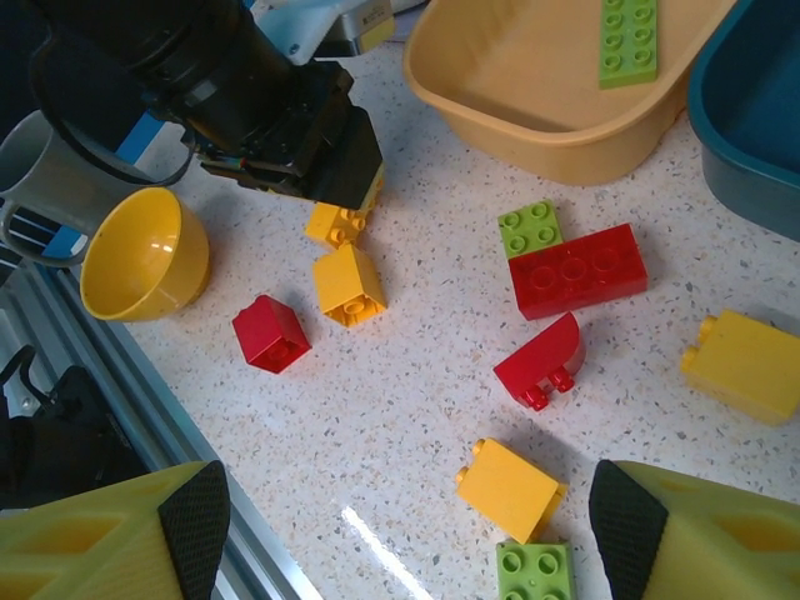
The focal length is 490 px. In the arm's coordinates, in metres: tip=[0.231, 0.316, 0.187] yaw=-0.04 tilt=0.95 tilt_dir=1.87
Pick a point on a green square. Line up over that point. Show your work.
Green square: pixel (534, 571)
Going straight down, the gripper lands at: (548, 503)
Gap right in the picture: about -0.012 m
Gap up in the picture: about -0.028 m
Picture right, in the arm's axes = (cos(yaw), sin(yaw)) = (cos(-0.04), sin(-0.04)) = (0.999, -0.040)
Picture up, in the arm's axes = (-sin(yaw), cos(yaw)) = (0.040, 0.999)
Move = gap right * picture right + gap up * picture up = -0.012 * (0.999, -0.040) + (-0.028) * (0.040, 0.999) = (-0.013, -0.027) m
New position = tip + move = (0.231, 0.316) + (-0.013, -0.027) = (0.218, 0.289) m
Distance to move = sqrt((-0.013)^2 + (-0.027)^2) = 0.030 m
Already lined up (within 0.02 m)? 0.030 >= 0.02, so no
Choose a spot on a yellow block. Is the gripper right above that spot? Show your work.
Yellow block: pixel (501, 486)
Going straight down, the gripper lands at: (548, 503)
Gap right in the picture: about -0.020 m
Gap up in the picture: about 0.007 m
Picture right, in the arm's axes = (cos(yaw), sin(yaw)) = (cos(-0.04), sin(-0.04)) = (0.999, -0.040)
Picture up, in the arm's axes = (-sin(yaw), cos(yaw)) = (0.040, 0.999)
Move = gap right * picture right + gap up * picture up = -0.020 * (0.999, -0.040) + 0.007 * (0.040, 0.999) = (-0.020, 0.008) m
New position = tip + move = (0.231, 0.316) + (-0.020, 0.008) = (0.211, 0.324) m
Distance to move = sqrt((-0.020)^2 + 0.008^2) = 0.022 m
Lined up (within 0.02 m)? 0.022 >= 0.02, so no
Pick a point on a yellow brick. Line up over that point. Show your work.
Yellow brick: pixel (743, 361)
Going straight down, the gripper lands at: (548, 503)
Gap right in the picture: about 0.085 m
Gap up in the picture: about 0.051 m
Picture right, in the arm's axes = (cos(yaw), sin(yaw)) = (cos(-0.04), sin(-0.04)) = (0.999, -0.040)
Picture up, in the arm's axes = (-sin(yaw), cos(yaw)) = (0.040, 0.999)
Move = gap right * picture right + gap up * picture up = 0.085 * (0.999, -0.040) + 0.051 * (0.040, 0.999) = (0.087, 0.048) m
New position = tip + move = (0.231, 0.316) + (0.087, 0.048) = (0.318, 0.364) m
Distance to move = sqrt(0.087^2 + 0.048^2) = 0.099 m
Already lined up (within 0.02 m)? 0.099 >= 0.02, so no
